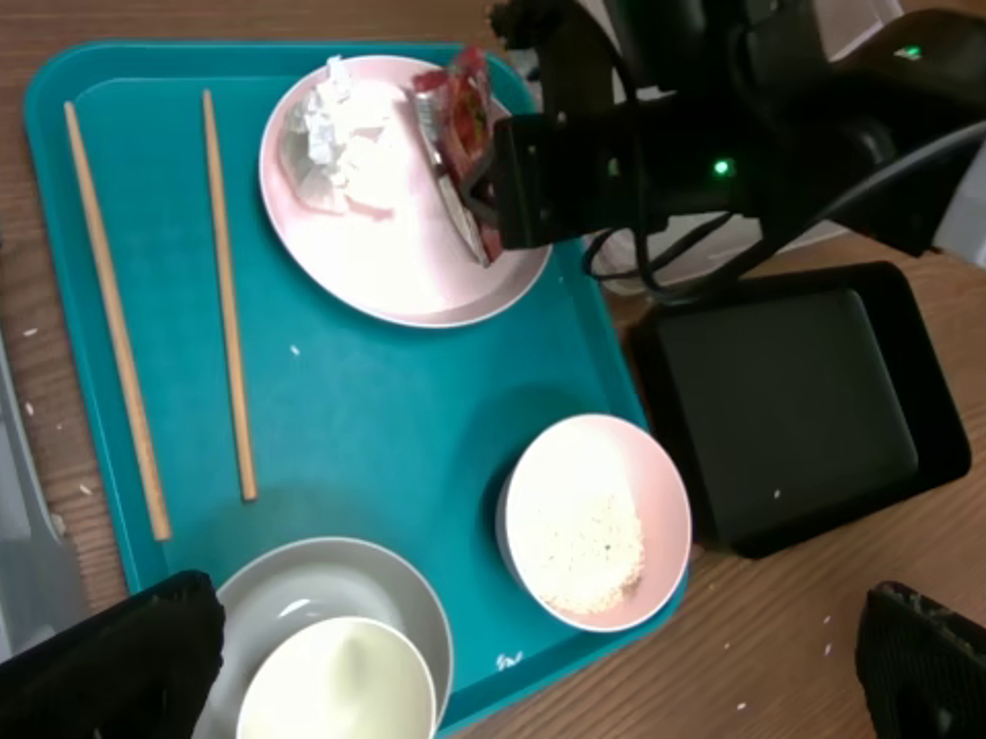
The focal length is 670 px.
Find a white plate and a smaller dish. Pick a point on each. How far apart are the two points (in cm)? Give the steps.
White plate: pixel (391, 263), depth ≈ 41.0 cm
Smaller dish: pixel (592, 454), depth ≈ 41.9 cm
Gap in the image plane ≈ 17.1 cm
Depth gap = 41.9 − 41.0 = 0.9 cm
Distance = √(gap in the image plane² + depth gap²) = √(17.1² + 0.9²) = 17.1 cm
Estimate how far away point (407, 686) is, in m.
0.274
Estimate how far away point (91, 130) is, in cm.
36.1
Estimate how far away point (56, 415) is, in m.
0.324
